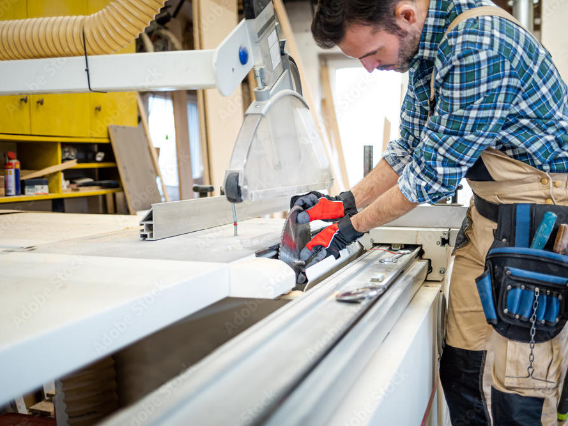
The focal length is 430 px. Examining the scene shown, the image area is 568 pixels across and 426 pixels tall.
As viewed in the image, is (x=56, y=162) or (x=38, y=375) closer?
(x=38, y=375)

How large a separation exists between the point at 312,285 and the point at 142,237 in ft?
1.99

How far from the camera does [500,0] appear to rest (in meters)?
4.25

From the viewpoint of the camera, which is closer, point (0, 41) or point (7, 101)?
point (0, 41)

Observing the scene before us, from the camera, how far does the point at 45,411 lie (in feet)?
6.01

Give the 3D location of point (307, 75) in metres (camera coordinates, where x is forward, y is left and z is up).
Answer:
(5.28, -0.28, 1.70)

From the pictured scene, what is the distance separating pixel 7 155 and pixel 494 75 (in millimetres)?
3412

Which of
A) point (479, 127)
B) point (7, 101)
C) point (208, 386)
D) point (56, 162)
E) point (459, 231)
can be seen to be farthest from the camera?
point (56, 162)

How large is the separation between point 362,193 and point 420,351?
661 millimetres

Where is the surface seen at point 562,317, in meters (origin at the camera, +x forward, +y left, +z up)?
(1.08, -0.71, -0.27)

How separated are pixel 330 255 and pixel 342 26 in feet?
2.30

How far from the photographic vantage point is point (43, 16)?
333 cm

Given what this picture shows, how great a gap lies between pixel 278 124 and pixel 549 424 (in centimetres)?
115

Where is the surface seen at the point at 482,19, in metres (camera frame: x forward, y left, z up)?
(1.00, -0.46, 0.45)

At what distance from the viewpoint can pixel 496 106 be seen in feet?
3.33

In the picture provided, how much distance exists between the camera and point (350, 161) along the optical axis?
18.0ft

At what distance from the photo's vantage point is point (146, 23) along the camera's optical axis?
1.11 m

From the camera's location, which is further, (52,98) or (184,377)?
(52,98)

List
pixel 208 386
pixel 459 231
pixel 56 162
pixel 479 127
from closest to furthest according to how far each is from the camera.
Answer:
pixel 208 386 < pixel 479 127 < pixel 459 231 < pixel 56 162

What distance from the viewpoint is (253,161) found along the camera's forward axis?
119 centimetres

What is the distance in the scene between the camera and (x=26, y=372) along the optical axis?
24.8 inches

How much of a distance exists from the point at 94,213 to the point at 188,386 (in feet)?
13.9

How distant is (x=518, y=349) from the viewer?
1139 millimetres
